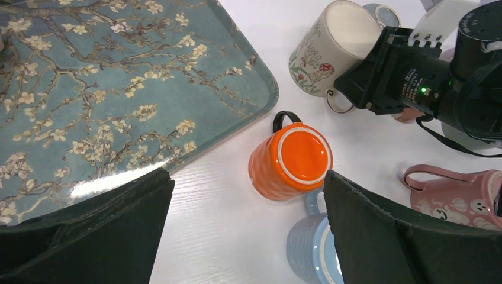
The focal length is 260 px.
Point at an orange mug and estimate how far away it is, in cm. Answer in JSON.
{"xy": [290, 164], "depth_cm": 29.2}
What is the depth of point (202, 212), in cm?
32.7
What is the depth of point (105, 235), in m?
0.085
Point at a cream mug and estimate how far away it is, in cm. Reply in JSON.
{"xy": [337, 44], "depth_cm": 34.0}
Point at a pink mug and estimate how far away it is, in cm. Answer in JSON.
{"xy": [455, 197], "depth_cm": 37.0}
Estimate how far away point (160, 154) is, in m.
0.327
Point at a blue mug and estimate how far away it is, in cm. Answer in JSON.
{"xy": [311, 251], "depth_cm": 27.9}
